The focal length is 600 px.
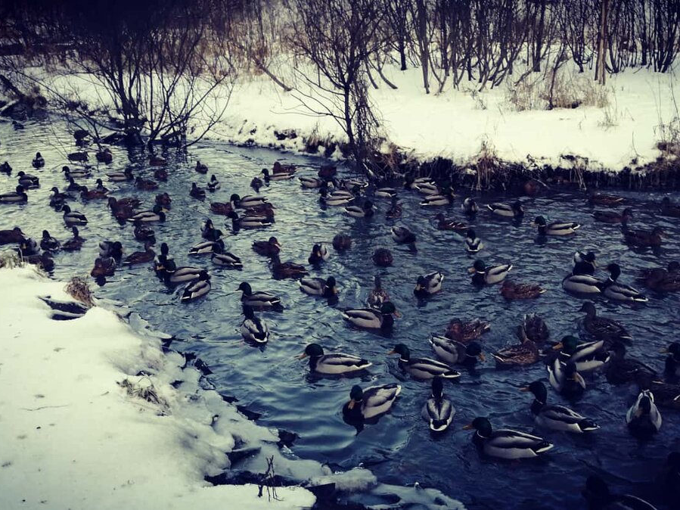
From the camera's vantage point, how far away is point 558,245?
1343 cm

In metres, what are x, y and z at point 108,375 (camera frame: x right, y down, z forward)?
(-3.01, 1.57, 7.93)

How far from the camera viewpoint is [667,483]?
6.59 metres

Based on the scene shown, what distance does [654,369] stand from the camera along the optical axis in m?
8.72

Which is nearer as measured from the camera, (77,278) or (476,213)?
(77,278)

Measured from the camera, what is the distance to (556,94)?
66.4ft

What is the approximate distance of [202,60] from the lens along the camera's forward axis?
88.3 feet

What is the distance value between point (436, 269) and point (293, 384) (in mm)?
4773

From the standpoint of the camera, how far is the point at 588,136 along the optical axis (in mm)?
17464

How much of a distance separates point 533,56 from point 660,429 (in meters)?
19.2

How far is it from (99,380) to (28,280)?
4544 mm

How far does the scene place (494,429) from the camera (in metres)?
7.74

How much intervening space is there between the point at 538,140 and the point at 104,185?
1354 centimetres

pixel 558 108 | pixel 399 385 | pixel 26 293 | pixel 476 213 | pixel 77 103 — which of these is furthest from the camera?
pixel 77 103

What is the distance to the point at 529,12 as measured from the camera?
2247 cm

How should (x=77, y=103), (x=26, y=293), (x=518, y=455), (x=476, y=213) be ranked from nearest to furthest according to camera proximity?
(x=518, y=455), (x=26, y=293), (x=476, y=213), (x=77, y=103)

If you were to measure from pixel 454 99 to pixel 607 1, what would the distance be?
6029 mm

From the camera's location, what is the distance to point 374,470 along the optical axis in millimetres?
7111

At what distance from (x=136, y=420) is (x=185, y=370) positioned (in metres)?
2.17

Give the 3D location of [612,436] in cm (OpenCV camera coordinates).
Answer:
(342, 229, 742)

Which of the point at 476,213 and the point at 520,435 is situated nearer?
the point at 520,435

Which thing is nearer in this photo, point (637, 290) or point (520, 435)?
point (520, 435)

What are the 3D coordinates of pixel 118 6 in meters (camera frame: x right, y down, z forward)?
(-7.50, -8.43, 20.61)
